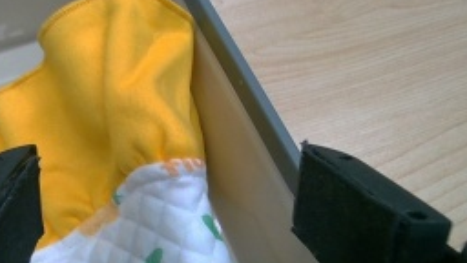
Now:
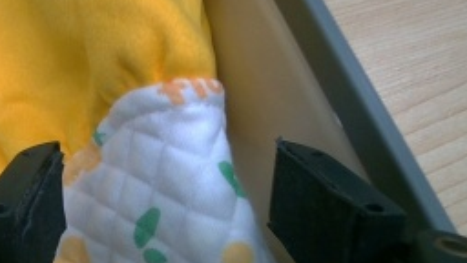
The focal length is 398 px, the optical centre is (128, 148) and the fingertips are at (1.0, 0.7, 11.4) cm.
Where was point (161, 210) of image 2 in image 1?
[163, 250]
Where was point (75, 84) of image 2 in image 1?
[98, 158]
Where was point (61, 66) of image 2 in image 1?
[87, 145]
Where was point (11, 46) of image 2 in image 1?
[49, 129]
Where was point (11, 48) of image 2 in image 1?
[49, 131]
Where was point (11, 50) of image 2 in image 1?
[49, 132]
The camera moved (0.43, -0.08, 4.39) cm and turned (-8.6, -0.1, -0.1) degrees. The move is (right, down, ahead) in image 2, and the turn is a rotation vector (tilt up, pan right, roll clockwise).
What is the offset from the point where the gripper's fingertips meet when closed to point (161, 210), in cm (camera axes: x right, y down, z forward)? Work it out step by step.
Same point in image 1: (163, 250)
Lens distortion: small
Corrected for the turn = (163, 250) rotated by (8.6, 0.1, 0.1) degrees = (163, 188)
Parallax in y = 188 - 210 = -22 px
Pixels from centre = 188 - 148 = 40 px
Depth = (focal length * move down - pixels from centre * move ahead) / parallax = (398 * (-0.08) - 40 * 4.39) / (-22) = (-31.84 - 175.6) / (-22) = -207.44 / (-22) = 9.4 cm
Right of the camera = (x - centre x) * depth / focal length = (161 - 128) * 9.4 / 398 = 0.8 cm
Down from the camera = (y - centre y) * depth / focal length = (210 - 148) * 9.4 / 398 = 1.5 cm
From the fingertips = (right, down, depth) - fingertips = (0.8, 1.5, 9.4) - (1.0, 0.7, 11.4) = (-0.2, 0.8, -2.0) cm
If I closed now, would that point be between the fingertips? yes
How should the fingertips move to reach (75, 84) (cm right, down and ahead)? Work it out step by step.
Same point in image 1: (98, 158)
Lens distortion: small
Corrected for the turn = (98, 158) rotated by (8.6, 0.1, 0.1) degrees = (99, 98)
Parallax in x = 99 - 75 = 24 px
Pixels from centre = 99 - 128 = -29 px
Depth = (focal length * move right - pixels from centre * move ahead) / parallax = (398 * 0.43 - (-29) * 4.39) / 24 = (171.14 - (-127.31)) / 24 = 298.45 / 24 = 12.4 cm
Right of the camera = (x - centre x) * depth / focal length = (75 - 128) * 12.4 / 398 = -1.7 cm
Down from the camera = (y - centre y) * depth / focal length = (84 - 148) * 12.4 / 398 = -2.0 cm
From the fingertips = (right, down, depth) - fingertips = (-1.7, -2.0, 12.4) - (1.0, 0.7, 11.4) = (-2.7, -2.7, 1.0) cm
If I closed now, would that point be between the fingertips? no
